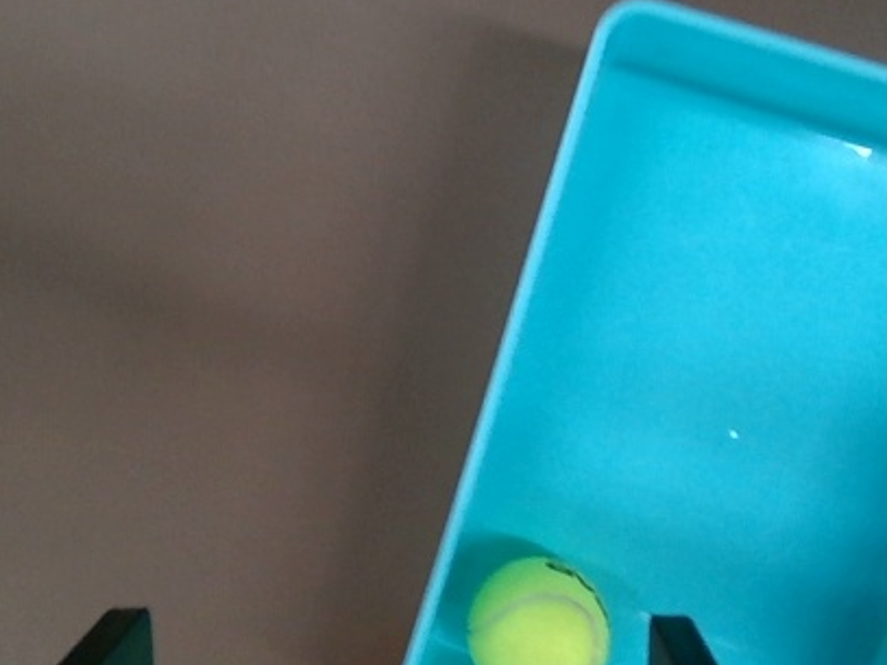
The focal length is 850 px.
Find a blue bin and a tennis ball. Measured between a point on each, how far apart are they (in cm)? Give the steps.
Blue bin: at (822, 389), depth ≈ 38.6 cm
Tennis ball: at (537, 618), depth ≈ 35.6 cm
Offset across the image ≈ 16.4 cm
Depth offset = 38.6 - 35.6 = 3.0 cm
Distance = √(offset across the image² + depth offset²) = √(16.4² + 3.0²) = 16.7 cm
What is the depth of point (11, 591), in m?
0.436
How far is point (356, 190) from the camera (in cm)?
37.9
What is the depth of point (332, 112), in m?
0.372
